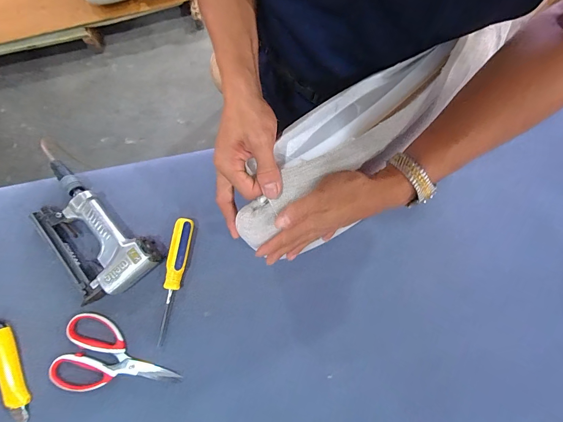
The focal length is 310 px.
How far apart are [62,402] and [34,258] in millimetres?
231

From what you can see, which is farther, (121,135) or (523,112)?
(121,135)

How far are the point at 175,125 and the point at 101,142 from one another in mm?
325

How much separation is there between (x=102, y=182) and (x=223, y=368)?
0.38 metres

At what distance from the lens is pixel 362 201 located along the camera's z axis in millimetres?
325

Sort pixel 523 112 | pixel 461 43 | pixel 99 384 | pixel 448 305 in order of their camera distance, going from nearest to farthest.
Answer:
pixel 523 112 < pixel 461 43 < pixel 99 384 < pixel 448 305

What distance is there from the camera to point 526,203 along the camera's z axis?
554 millimetres

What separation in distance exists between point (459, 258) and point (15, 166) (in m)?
1.66

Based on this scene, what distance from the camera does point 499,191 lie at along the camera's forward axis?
21.92 inches

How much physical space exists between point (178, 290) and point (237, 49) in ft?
1.20

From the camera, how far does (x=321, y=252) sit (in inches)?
20.08

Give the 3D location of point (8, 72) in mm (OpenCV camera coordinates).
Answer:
(-1225, -620, 1399)

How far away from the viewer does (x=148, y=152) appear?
1.37 meters

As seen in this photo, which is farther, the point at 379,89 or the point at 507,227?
the point at 507,227

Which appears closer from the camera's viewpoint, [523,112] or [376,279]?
[523,112]

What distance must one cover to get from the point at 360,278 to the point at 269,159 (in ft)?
0.95

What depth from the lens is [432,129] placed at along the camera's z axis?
31.9 centimetres

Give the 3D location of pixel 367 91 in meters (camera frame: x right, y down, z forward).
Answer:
(0.103, -0.144, 0.374)

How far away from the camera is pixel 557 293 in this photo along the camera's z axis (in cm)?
53.4

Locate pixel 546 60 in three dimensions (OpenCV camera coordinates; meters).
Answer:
(0.225, -0.127, 0.265)

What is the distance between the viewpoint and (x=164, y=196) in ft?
1.80

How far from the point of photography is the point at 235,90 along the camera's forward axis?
318 mm

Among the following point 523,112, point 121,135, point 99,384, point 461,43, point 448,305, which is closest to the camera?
point 523,112
